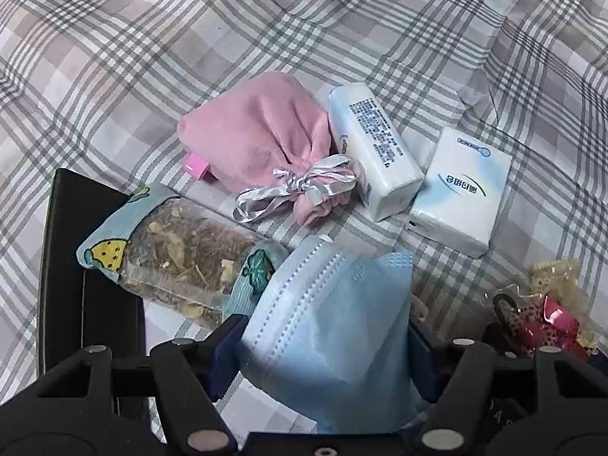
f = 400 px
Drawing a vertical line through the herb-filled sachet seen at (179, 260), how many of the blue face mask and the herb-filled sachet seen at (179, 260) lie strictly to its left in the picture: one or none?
None

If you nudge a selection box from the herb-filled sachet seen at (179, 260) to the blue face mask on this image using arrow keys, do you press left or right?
Right

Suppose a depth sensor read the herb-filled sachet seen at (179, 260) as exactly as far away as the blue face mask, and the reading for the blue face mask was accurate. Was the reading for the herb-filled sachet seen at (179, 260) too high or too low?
Too low

